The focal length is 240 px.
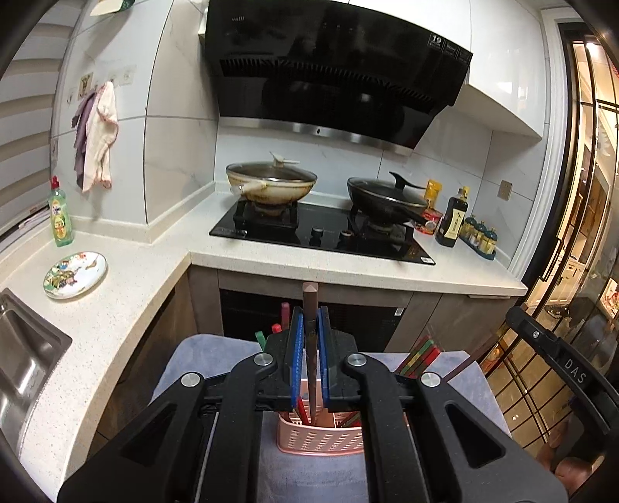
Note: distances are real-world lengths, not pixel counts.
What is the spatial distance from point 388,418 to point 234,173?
75.2cm

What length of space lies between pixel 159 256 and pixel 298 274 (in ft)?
1.240

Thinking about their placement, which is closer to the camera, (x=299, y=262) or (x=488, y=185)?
(x=299, y=262)

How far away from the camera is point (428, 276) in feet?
2.216

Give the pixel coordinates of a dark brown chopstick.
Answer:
(310, 348)

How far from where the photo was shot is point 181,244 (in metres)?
0.602

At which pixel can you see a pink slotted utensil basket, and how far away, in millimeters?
(321,439), 217 millimeters

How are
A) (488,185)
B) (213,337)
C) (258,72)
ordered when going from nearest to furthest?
(213,337) → (258,72) → (488,185)

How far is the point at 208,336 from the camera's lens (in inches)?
17.28

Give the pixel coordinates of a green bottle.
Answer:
(60, 217)

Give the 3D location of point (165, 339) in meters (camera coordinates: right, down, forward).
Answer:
(-0.351, 0.213, 0.471)

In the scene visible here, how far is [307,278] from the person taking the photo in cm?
62.9

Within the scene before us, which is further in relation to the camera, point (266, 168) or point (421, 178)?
point (421, 178)

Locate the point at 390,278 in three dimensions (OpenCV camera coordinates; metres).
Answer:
(0.226, 0.075, 0.639)

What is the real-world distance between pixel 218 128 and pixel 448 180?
119.9cm

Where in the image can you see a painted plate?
(76, 269)

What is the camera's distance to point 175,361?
363 millimetres

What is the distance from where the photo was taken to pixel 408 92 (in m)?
0.690

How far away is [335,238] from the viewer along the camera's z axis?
792 mm

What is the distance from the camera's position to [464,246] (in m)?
1.005

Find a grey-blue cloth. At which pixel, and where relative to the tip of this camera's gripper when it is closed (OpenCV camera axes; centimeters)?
(201,360), offset (-20.5, 17.1, 25.2)

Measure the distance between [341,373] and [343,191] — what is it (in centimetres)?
110.7

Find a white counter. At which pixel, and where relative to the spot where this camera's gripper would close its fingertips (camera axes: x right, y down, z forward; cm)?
(128, 294), offset (-38.2, 5.6, 25.6)
